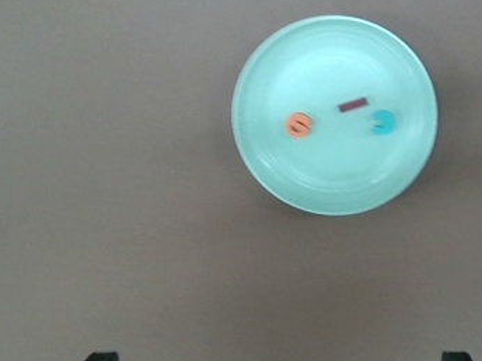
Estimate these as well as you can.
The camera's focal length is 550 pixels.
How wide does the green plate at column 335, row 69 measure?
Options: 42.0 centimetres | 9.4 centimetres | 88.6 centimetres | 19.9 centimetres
19.9 centimetres
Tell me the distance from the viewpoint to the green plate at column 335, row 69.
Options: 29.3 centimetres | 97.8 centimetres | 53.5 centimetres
53.5 centimetres
